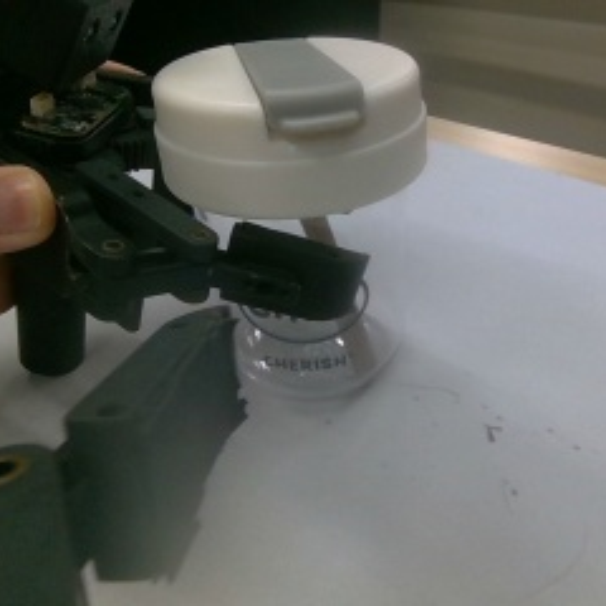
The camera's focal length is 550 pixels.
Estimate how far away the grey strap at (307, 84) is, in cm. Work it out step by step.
True size ≈ 2.5 cm
Opposite edges: (257, 92), (357, 78)
Size in pixels = √((357 − 257)² + (92 − 78)²) = 101 px
Depth = focal length × true size / size in pixels = 550 × 2.5 / 101 = 13.6 cm
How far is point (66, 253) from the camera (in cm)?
13.4
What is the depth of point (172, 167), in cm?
15.1
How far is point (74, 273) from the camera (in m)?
0.135
